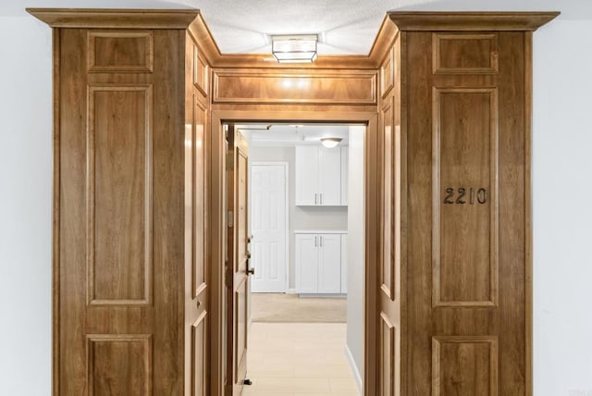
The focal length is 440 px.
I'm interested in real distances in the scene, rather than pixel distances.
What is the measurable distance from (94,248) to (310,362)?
2.82 meters

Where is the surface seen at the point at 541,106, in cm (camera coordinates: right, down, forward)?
(132, -49, 238)

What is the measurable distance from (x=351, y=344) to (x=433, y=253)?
229cm

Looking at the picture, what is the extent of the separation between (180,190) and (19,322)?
1119mm

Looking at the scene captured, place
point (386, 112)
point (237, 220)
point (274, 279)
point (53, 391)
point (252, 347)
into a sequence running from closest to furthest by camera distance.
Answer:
point (53, 391) → point (386, 112) → point (237, 220) → point (252, 347) → point (274, 279)

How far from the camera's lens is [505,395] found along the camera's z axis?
231 cm

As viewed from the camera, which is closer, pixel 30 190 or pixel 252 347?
pixel 30 190

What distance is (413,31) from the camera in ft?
7.54

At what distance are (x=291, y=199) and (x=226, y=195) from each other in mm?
4302

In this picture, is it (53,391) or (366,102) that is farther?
(366,102)

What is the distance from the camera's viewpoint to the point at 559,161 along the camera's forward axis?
2387mm

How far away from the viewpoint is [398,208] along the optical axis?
7.71 ft

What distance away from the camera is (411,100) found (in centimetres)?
231

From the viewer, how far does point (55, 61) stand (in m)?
2.27

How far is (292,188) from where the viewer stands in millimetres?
7551

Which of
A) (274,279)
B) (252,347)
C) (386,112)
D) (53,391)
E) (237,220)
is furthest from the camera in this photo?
(274,279)

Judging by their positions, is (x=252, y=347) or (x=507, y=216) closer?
(x=507, y=216)

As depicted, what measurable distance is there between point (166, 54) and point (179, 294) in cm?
123

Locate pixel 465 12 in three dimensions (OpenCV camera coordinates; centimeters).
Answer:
(86, -94, 224)

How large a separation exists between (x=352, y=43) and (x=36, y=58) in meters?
1.74

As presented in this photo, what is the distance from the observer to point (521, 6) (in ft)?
7.25

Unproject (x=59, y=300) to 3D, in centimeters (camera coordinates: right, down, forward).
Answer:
(-121, 52, 227)

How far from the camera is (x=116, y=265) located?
2.27 metres
